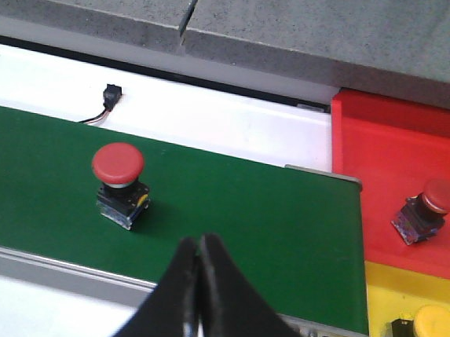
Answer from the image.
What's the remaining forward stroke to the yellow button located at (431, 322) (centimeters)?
14.1 centimeters.
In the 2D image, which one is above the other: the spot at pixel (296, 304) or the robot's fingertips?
The robot's fingertips.
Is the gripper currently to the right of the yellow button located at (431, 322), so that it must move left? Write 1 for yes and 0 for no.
0
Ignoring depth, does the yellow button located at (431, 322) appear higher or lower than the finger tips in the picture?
Lower.
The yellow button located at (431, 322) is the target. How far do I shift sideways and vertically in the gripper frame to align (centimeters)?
Right 17.7 centimeters; down 15.2 centimeters.
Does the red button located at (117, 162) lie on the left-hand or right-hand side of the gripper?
Left.
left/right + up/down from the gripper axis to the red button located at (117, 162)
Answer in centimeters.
Left 6.4 centimeters; down 3.3 centimeters.
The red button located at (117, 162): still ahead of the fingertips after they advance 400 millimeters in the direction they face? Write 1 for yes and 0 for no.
0
